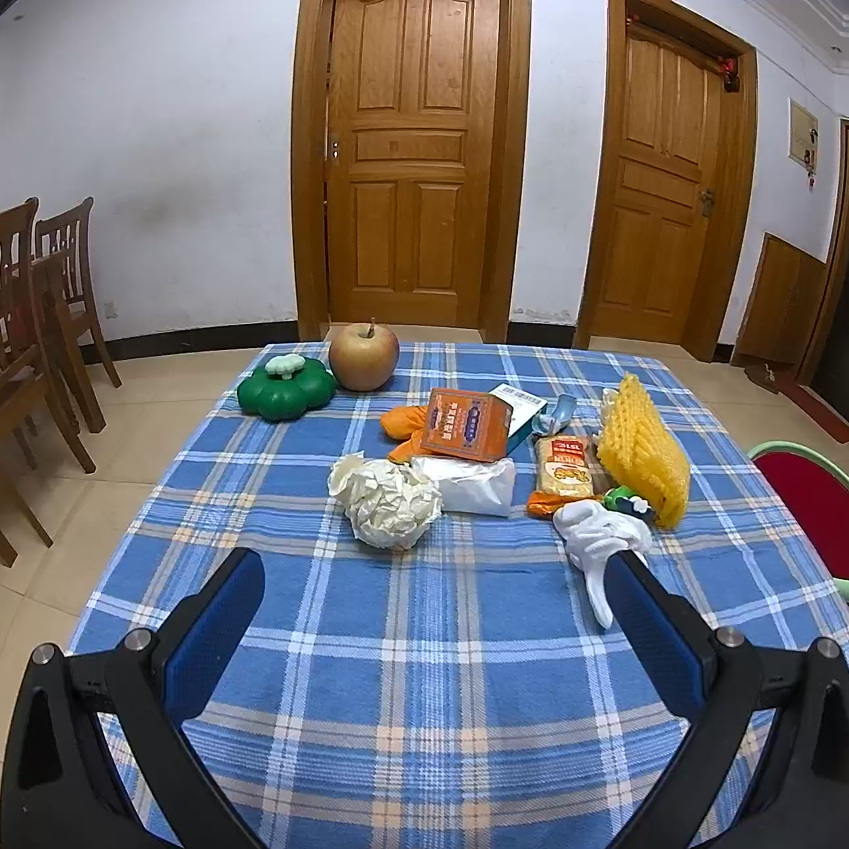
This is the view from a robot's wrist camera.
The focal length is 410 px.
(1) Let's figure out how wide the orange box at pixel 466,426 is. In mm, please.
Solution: roughly 56 millimeters
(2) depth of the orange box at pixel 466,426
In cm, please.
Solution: roughly 26.8 centimeters
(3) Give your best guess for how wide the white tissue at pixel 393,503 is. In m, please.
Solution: roughly 0.066 meters
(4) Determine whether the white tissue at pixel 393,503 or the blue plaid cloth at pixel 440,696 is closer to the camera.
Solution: the blue plaid cloth
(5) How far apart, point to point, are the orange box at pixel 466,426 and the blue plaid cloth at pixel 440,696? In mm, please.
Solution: roughly 168 millimeters
